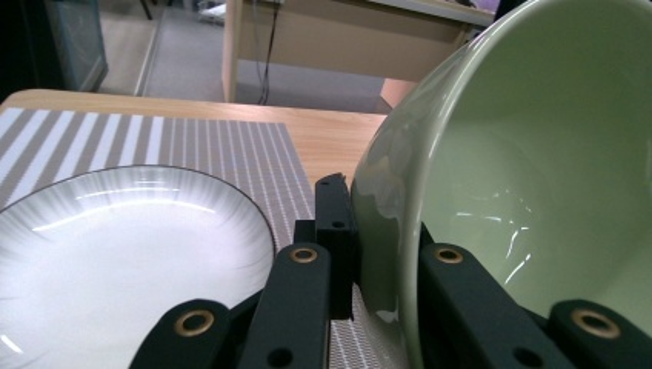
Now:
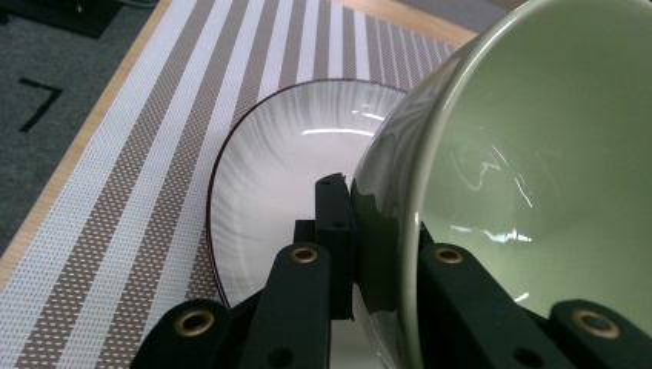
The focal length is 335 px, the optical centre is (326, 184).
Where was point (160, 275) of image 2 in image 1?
out of view
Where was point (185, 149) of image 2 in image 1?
out of view
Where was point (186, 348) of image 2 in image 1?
on the gripper
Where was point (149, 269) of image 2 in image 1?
out of view
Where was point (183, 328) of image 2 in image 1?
on the gripper
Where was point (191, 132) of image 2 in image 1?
out of view
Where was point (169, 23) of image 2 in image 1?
out of view
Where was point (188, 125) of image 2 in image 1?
out of view
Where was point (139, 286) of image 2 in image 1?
out of view
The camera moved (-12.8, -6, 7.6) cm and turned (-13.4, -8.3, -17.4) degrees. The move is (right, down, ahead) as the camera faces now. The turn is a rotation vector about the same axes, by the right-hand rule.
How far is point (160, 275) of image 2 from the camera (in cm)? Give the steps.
In image 1: out of view, so can't triangulate
Estimated depth ≈ 13.6 cm
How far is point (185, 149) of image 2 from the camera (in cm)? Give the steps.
In image 1: out of view, so can't triangulate
Estimated depth ≈ 17.2 cm
